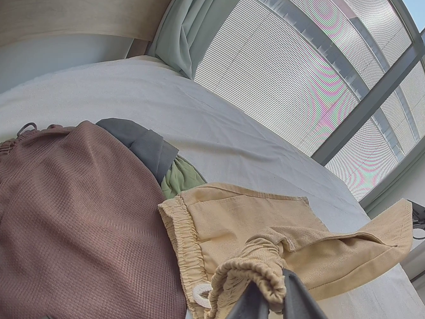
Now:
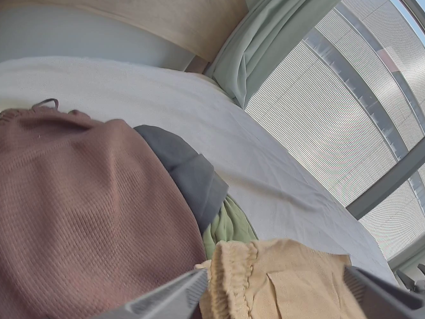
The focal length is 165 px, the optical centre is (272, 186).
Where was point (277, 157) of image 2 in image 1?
[231, 118]
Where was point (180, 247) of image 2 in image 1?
[145, 193]
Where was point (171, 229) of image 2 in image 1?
[137, 182]
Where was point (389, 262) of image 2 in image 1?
[361, 202]
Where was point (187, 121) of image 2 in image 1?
[136, 105]
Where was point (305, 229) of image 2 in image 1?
[259, 176]
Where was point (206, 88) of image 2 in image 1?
[150, 68]
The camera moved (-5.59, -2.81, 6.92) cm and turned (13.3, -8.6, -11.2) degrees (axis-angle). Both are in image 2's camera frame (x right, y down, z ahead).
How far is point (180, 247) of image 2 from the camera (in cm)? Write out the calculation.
Same point in image 1: (145, 193)
Lens distortion: too large to triangulate
Depth by eye: about 12.1 cm
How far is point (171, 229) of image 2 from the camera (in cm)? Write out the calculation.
Same point in image 1: (137, 182)
Lens distortion: too large to triangulate
Depth by eye: about 12.0 cm
